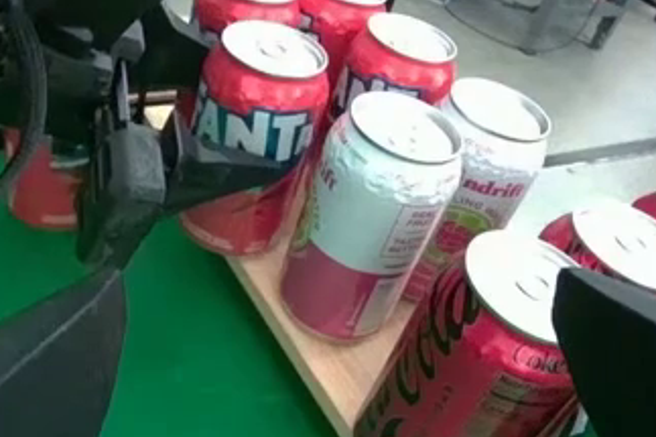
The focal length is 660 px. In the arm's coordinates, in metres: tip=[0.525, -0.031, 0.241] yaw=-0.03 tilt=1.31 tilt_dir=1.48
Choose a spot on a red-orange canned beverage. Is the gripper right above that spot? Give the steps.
Red-orange canned beverage: at (606, 234)
Spot straight below the gripper: below the image
Offset right in the image ~ 0.136 m
Offset up in the image ~ 0.133 m
Image right, in the arm's axes = (cos(yaw), sin(yaw)) = (cos(-0.03), sin(-0.03)) = (1.000, -0.030)
Image up, in the arm's axes = (-sin(yaw), cos(yaw)) = (0.030, 1.000)
Move = offset right * image right + offset up * image up = 0.136 * (1.000, -0.030) + 0.133 * (0.030, 1.000) = (0.140, 0.129) m
New position = tip + move = (0.525, -0.031) + (0.140, 0.129) = (0.665, 0.098) m
Distance to move = sqrt(0.140**2 + 0.129**2) = 0.190 m
Lined up (within 0.02 m)? 0.190 >= 0.02, so no
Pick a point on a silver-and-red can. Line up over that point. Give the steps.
Silver-and-red can: at (470, 395)
Spot straight below the gripper: below the image
Offset right in the image ~ 0.075 m
Offset up in the image ~ 0.070 m
Image right, in the arm's axes = (cos(yaw), sin(yaw)) = (cos(-0.03), sin(-0.03)) = (1.000, -0.030)
Image up, in the arm's axes = (-sin(yaw), cos(yaw)) = (0.030, 1.000)
Move = offset right * image right + offset up * image up = 0.075 * (1.000, -0.030) + 0.070 * (0.030, 1.000) = (0.077, 0.068) m
New position = tip + move = (0.525, -0.031) + (0.077, 0.068) = (0.602, 0.037) m
Distance to move = sqrt(0.077**2 + 0.068**2) = 0.103 m
Lined up before moving (within 0.02 m)? 0.103 >= 0.02, so no
